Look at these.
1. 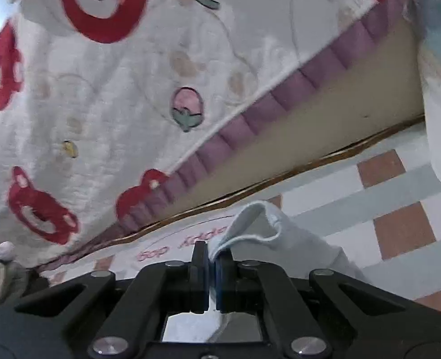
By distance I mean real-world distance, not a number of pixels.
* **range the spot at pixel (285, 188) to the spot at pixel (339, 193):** 4 in.
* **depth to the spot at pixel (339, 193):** 19 in.
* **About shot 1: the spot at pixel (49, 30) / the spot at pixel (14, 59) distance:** 5 in.
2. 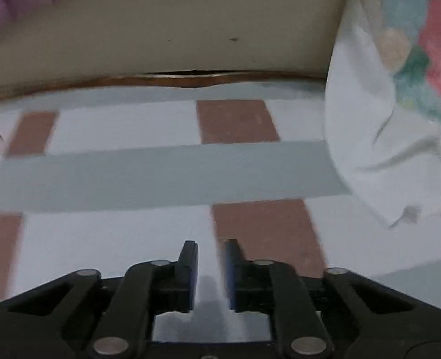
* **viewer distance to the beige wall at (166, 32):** 12 in.
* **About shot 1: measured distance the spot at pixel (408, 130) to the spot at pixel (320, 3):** 10 in.
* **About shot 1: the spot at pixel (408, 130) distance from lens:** 19 in.
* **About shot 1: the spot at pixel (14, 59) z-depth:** 23 in.
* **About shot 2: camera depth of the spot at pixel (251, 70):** 14 in.
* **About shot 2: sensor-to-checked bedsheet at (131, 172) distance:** 10 in.
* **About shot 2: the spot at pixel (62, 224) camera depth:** 8 in.
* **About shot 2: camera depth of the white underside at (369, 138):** 11 in.
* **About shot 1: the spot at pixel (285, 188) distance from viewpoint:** 22 in.
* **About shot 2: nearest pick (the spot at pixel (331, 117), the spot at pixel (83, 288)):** The spot at pixel (83, 288).
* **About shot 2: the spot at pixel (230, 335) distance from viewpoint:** 7 in.
